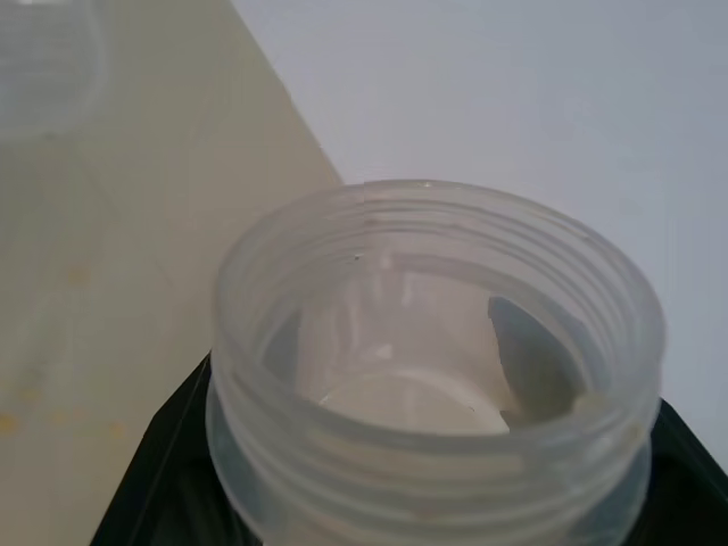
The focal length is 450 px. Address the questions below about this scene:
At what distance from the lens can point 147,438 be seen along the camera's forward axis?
3.06 inches

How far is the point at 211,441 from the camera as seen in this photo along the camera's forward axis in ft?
0.239

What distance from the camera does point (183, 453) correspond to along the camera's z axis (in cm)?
6.2

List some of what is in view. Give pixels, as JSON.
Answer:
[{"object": "clear threaded-neck plastic container", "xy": [438, 364]}]

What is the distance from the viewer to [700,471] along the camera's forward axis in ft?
0.198
